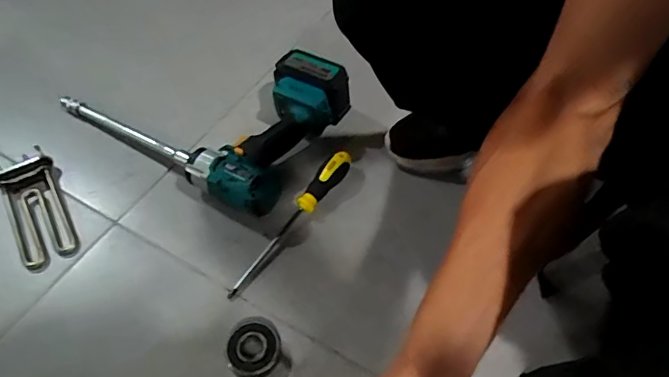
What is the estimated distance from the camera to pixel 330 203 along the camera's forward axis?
66.0 cm

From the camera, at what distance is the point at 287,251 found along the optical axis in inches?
24.24

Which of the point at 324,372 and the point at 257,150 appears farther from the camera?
the point at 257,150

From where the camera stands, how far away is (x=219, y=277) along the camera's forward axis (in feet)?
1.95

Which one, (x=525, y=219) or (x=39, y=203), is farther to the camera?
(x=39, y=203)

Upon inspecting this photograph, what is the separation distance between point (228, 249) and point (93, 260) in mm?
165

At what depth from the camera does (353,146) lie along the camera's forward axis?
0.72m

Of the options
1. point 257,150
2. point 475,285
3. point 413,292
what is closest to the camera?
point 475,285

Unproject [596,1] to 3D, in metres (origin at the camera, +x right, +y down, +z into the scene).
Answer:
(0.155, -0.111, 0.291)

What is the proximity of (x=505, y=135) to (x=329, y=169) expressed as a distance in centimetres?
34.0

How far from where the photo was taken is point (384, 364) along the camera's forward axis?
529 millimetres

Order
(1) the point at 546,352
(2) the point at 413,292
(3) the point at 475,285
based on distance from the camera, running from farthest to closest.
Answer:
(2) the point at 413,292 → (1) the point at 546,352 → (3) the point at 475,285

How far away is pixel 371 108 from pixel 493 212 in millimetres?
422

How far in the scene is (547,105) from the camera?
32.4 centimetres

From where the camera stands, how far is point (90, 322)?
1.790 feet

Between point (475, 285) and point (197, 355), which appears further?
point (197, 355)

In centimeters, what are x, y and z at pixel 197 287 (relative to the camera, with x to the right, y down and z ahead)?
(-16.5, 11.8, 58.9)

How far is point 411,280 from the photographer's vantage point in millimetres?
583

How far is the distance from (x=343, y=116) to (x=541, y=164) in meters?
0.42

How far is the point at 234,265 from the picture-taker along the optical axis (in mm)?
600

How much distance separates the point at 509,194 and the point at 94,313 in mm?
470

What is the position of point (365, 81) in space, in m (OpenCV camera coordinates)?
(0.045, -0.154, 0.705)

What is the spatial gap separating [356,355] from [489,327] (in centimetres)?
25.2
